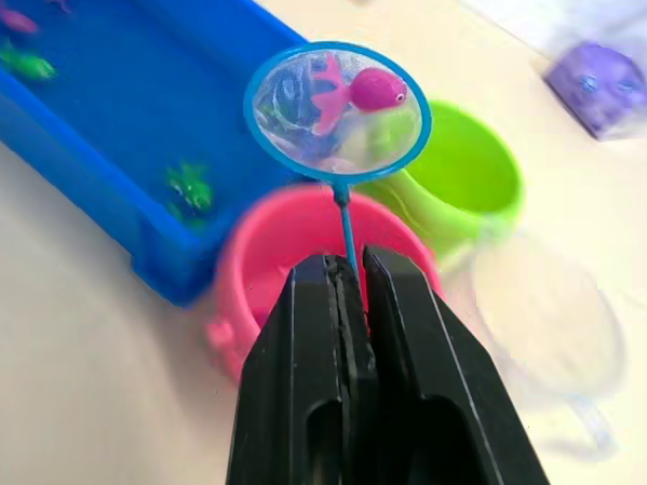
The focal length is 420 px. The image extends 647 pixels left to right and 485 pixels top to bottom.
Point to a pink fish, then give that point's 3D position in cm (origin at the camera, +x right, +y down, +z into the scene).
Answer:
(364, 90), at (1.8, -6.7, 18.6)

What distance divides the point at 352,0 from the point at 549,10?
320 millimetres

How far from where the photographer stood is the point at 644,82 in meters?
0.590

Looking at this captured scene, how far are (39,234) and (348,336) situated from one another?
0.255 m

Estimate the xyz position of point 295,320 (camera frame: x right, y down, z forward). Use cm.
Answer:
(-0.4, 1.2, 6.4)

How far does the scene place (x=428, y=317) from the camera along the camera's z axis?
0.215 feet

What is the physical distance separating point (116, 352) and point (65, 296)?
0.146 ft

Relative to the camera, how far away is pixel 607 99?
576mm

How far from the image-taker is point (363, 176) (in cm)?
15.9

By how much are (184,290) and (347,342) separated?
0.210 metres

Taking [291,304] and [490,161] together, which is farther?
[490,161]

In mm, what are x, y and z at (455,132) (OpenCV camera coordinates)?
(98, -82, 314)

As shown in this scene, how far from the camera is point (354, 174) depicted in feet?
0.518

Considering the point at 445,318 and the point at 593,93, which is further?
the point at 593,93

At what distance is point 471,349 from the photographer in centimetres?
6.2

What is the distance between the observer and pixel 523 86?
58.0 cm

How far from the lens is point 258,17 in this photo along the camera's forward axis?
33.1cm

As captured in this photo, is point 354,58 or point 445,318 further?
point 354,58
